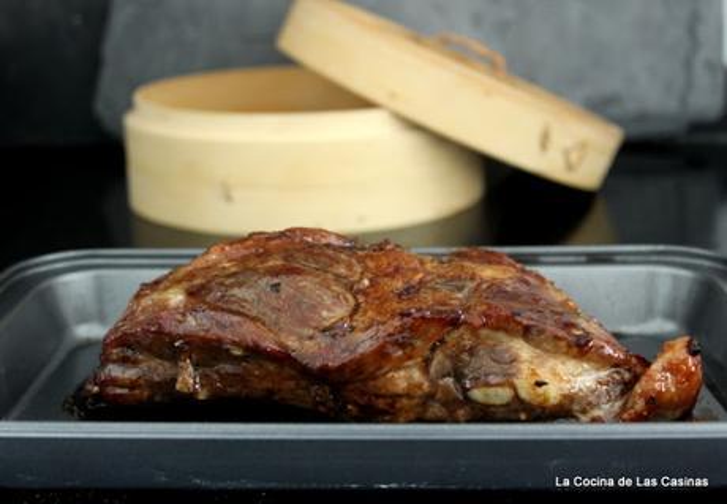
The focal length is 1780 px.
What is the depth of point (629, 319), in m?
0.876
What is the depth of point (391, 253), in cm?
79.8
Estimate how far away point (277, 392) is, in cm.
75.2
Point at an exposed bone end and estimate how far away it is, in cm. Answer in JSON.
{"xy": [492, 395], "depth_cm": 73.7}
